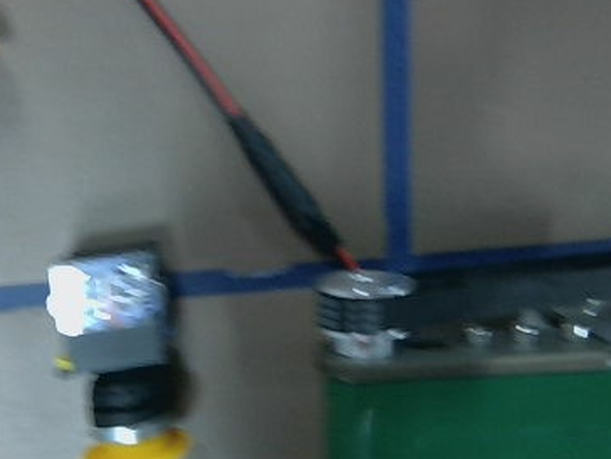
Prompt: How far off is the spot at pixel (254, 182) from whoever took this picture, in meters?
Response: 0.282

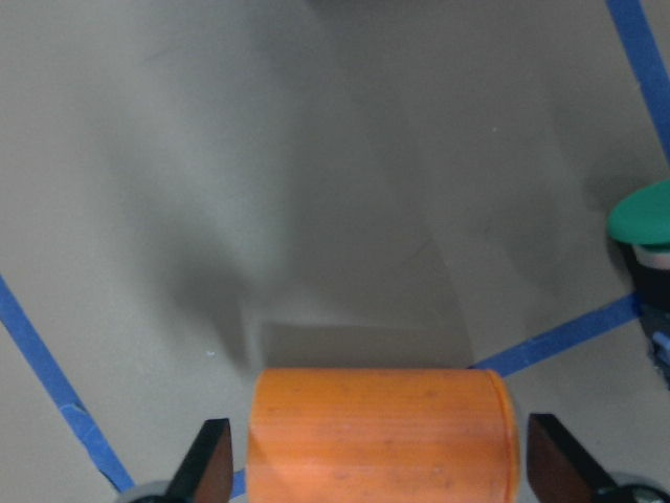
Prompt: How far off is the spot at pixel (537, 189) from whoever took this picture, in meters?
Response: 0.171

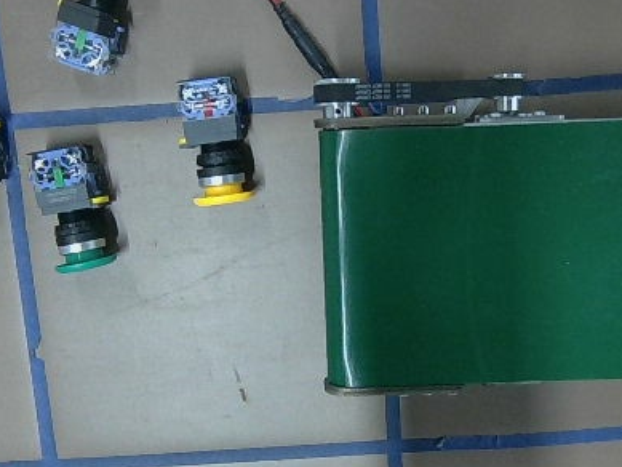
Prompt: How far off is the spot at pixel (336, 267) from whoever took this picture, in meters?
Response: 0.423

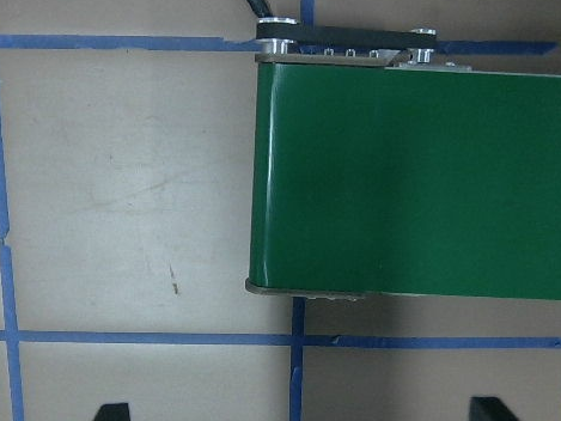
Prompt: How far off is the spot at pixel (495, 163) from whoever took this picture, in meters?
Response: 0.374

